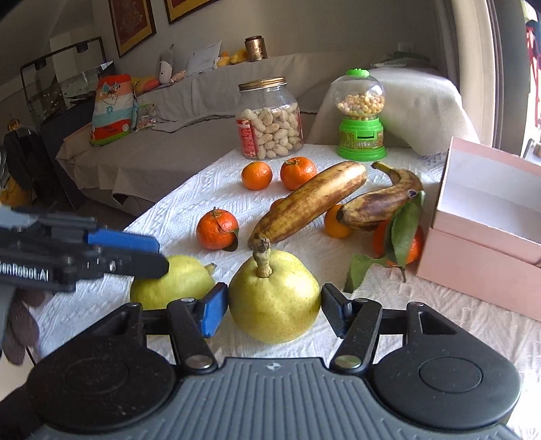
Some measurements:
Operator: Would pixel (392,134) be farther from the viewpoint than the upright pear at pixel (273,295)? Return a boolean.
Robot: true
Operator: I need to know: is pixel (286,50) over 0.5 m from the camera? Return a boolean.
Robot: true
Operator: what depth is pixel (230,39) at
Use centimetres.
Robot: 126.5 cm
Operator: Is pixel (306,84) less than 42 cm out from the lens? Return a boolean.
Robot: false
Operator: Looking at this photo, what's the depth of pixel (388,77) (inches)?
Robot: 14.5 in
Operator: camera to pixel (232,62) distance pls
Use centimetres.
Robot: 124.0 cm
